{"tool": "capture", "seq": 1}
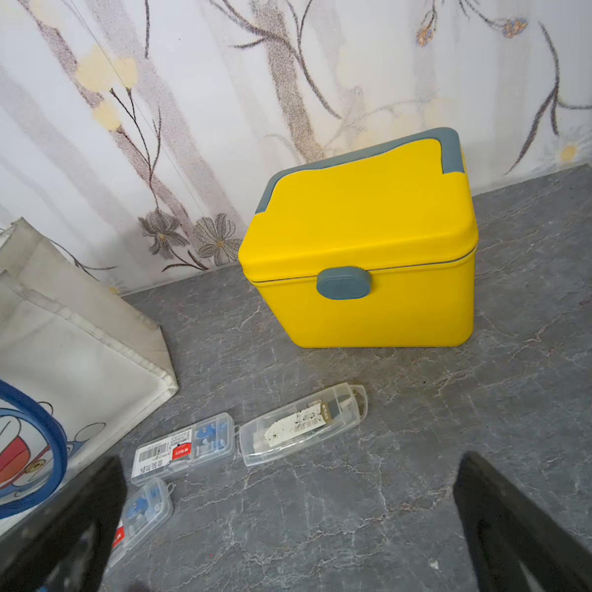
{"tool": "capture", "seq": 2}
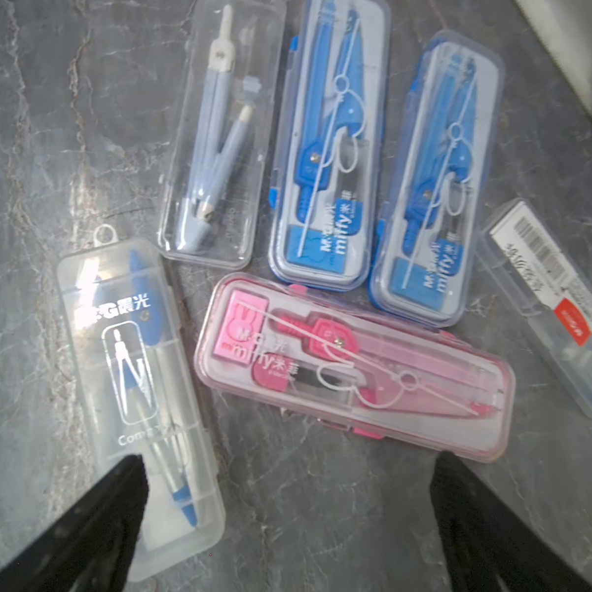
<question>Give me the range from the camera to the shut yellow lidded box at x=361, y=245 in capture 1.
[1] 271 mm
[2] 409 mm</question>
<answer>[1] 271 mm</answer>
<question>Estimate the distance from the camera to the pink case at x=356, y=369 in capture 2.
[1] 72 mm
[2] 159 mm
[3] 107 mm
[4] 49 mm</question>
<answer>[2] 159 mm</answer>
